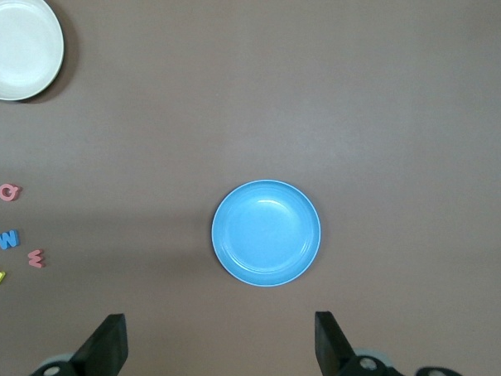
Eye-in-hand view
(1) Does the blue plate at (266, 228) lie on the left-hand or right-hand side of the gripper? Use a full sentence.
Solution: To grasp the blue plate at (266, 228), the jaws have to slide right.
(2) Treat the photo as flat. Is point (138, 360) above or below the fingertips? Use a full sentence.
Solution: Point (138, 360) appears below the fingertips in the photo.
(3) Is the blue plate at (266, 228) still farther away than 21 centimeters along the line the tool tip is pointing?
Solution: yes
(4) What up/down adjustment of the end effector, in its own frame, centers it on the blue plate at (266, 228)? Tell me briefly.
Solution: Go 4.3 centimeters down.
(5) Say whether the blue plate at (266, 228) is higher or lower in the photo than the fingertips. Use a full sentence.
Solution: The blue plate at (266, 228) is higher in the photo.
